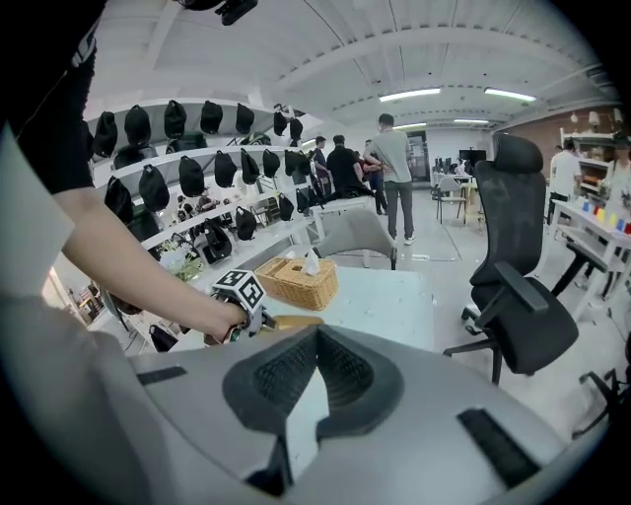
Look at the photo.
the surface at (231, 248) depth from viewpoint (centimetres): 94.5
the surface at (244, 304) depth from viewpoint (centimetres): 26.2
the surface at (446, 326) depth from viewpoint (centimetres): 82.1
the surface at (216, 169) depth from viewpoint (centimetres): 79.8
the surface at (358, 120) depth from viewpoint (centimetres): 359.9
the surface at (261, 185) depth from viewpoint (centimetres): 382.1
the surface at (205, 147) camera depth (centimetres): 86.6
the surface at (231, 248) → the surface at (244, 304) length (centimetres): 83.4
